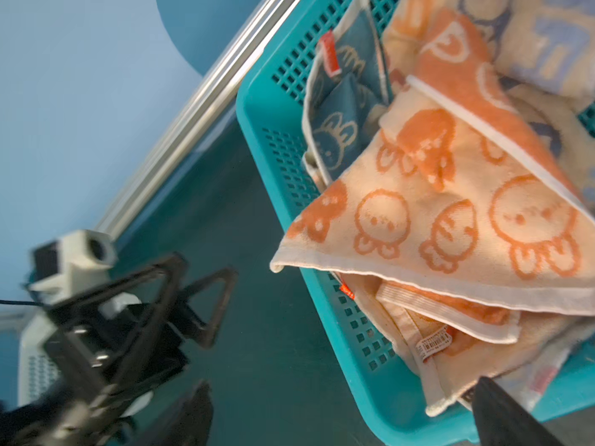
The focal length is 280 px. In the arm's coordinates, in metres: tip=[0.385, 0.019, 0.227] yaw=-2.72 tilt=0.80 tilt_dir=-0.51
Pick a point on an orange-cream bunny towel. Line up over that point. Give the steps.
Orange-cream bunny towel: pixel (456, 213)
Spot straight below the gripper: (437, 329)
Gap right in the picture ≈ 0.022 m
Gap up in the picture ≈ 0.086 m
Picture right, in the arm's axes = (cos(yaw), sin(yaw)) = (cos(-2.72), sin(-2.72)) = (-0.912, -0.409)
Picture up, in the arm's axes = (-sin(yaw), cos(yaw)) = (0.409, -0.912)
Move = gap right × picture right + gap up × picture up = 0.022 × (-0.912, -0.409) + 0.086 × (0.409, -0.912) = (0.015, -0.087) m
Goal = tip + move = (0.385, 0.019) + (0.015, -0.087) = (0.400, -0.068) m
Length of the move = √(0.015² + (-0.087)²) = 0.088 m
Lined up before moving (within 0.02 m)? 0.088 ≥ 0.02, so no
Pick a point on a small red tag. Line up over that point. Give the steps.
Small red tag: pixel (326, 46)
Spot straight below the gripper: (437, 329)
Gap right in the picture ≈ -0.071 m
Gap up in the picture ≈ 0.235 m
Picture right, in the arm's axes = (cos(yaw), sin(yaw)) = (cos(-2.72), sin(-2.72)) = (-0.912, -0.409)
Picture up, in the arm's axes = (-sin(yaw), cos(yaw)) = (0.409, -0.912)
Move = gap right × picture right + gap up × picture up = -0.071 × (-0.912, -0.409) + 0.235 × (0.409, -0.912) = (0.161, -0.185) m
Goal = tip + move = (0.385, 0.019) + (0.161, -0.185) = (0.546, -0.166) m
Length of the move = √(0.161² + (-0.185)²) = 0.245 m
Lined up before moving (within 0.02 m)? 0.245 ≥ 0.02, so no
